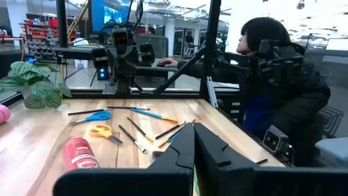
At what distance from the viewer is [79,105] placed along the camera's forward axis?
2.062 ft

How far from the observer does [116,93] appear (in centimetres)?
72.9

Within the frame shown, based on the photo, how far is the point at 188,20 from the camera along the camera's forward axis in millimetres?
4313

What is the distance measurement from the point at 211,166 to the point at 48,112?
2.072 ft

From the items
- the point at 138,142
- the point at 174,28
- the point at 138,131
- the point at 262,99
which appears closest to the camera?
the point at 138,142

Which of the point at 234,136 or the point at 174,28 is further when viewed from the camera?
the point at 174,28

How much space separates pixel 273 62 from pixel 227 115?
0.935 ft

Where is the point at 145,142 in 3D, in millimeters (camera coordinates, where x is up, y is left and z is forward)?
(-106, 74, 440)

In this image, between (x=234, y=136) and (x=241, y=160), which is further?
(x=234, y=136)

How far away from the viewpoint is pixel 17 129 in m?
0.44

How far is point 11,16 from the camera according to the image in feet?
12.84

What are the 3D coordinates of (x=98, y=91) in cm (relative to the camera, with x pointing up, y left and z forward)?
(3.4, 32.5, 74.8)

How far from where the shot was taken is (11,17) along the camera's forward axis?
392.1 cm

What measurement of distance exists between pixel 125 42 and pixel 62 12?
827mm

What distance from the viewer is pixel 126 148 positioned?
0.41m

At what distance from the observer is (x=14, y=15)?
3.94m

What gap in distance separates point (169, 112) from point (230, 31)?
12.539ft

